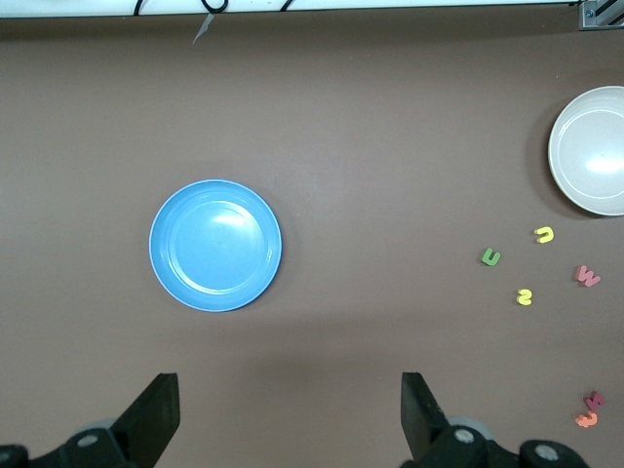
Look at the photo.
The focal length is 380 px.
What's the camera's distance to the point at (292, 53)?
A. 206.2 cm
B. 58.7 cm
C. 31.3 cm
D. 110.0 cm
B.
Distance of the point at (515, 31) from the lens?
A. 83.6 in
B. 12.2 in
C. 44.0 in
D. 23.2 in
D.
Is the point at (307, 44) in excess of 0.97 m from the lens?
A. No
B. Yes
A.
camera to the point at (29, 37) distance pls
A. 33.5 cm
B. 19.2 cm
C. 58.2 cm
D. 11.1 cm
C.
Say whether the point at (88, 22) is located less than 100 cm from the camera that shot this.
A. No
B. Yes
B.
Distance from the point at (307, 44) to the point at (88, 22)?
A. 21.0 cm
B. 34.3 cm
B.
